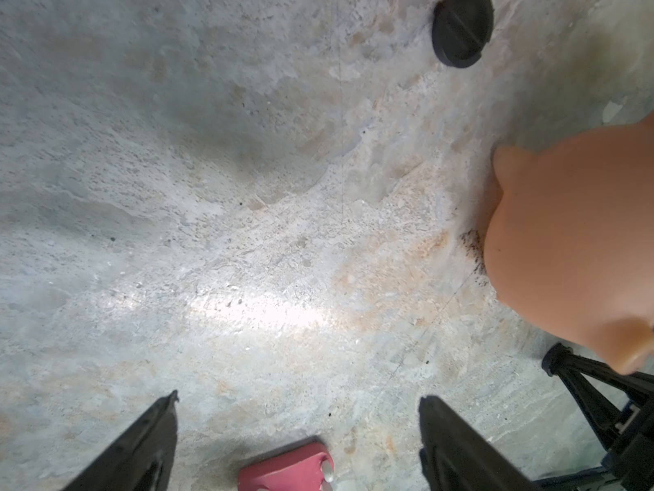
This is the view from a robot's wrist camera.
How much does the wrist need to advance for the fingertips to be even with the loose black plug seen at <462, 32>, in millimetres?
118 millimetres forward.
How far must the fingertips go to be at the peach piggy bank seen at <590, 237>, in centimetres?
I estimate 15.7 centimetres.
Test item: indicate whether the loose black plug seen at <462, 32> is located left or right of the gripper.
I'm going with right.
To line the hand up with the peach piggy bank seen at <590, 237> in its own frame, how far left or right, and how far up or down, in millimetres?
In the gripper's frame, pointing the fingers straight at the peach piggy bank seen at <590, 237> calls for a shift of 141 millimetres right and 33 millimetres up.
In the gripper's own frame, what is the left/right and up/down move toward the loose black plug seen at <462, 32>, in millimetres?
The gripper should go 88 millimetres right and 119 millimetres up.
